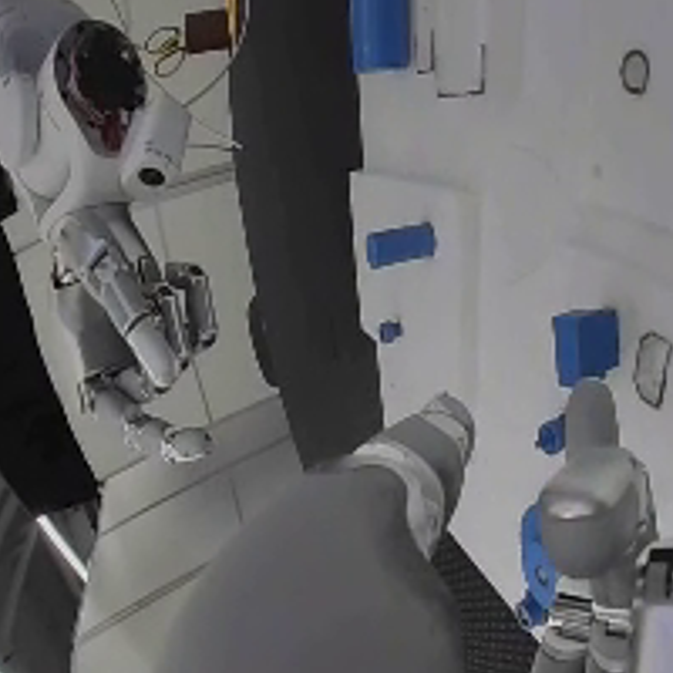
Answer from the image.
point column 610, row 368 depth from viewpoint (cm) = 14.7
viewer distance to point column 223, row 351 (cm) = 200.8
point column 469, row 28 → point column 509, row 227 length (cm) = 7.6
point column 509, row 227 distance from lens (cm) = 20.7
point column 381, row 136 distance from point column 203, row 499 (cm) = 239.7
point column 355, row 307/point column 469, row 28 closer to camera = point column 469, row 28
